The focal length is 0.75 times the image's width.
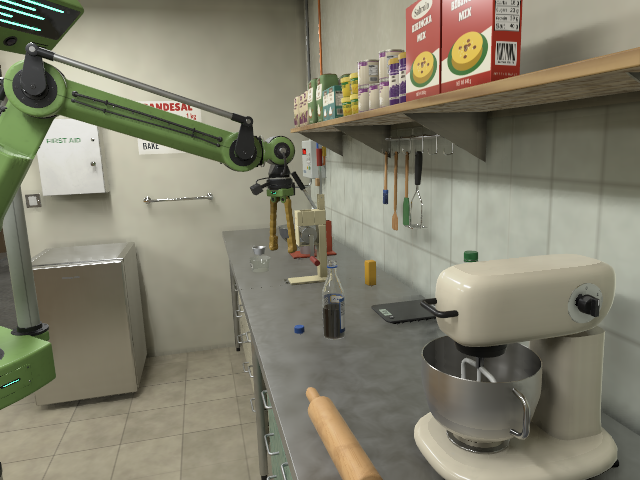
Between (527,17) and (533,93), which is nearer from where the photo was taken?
(533,93)

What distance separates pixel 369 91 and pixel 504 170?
47.7 centimetres

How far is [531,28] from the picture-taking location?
44.75 inches

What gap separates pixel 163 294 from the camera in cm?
342.6

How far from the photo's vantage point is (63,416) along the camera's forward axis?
8.968ft

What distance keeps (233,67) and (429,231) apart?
2145 mm

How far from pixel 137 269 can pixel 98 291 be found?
585 millimetres

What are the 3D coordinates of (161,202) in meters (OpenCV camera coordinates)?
(-1.082, -0.256, 3.314)

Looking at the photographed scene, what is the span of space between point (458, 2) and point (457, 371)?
0.72 meters

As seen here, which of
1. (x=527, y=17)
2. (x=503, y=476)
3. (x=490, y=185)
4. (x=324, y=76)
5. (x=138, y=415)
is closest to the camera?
(x=503, y=476)

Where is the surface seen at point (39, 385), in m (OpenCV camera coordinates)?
(-0.689, 0.357, 1.193)

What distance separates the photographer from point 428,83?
1087 millimetres

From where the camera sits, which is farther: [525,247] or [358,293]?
[358,293]

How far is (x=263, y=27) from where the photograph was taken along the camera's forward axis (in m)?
3.27

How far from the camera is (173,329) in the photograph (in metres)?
3.49

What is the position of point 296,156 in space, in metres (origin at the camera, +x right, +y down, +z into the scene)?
(-0.169, -0.599, 3.481)

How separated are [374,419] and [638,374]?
514 millimetres

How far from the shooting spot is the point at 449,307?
0.80 meters

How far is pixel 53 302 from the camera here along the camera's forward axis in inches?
106.15

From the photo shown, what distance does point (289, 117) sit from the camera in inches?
134.69

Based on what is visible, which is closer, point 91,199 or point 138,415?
point 138,415

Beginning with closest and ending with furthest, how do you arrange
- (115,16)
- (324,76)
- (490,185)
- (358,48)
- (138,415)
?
(490,185) → (324,76) → (358,48) → (138,415) → (115,16)

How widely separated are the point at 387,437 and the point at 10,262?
1.04 metres
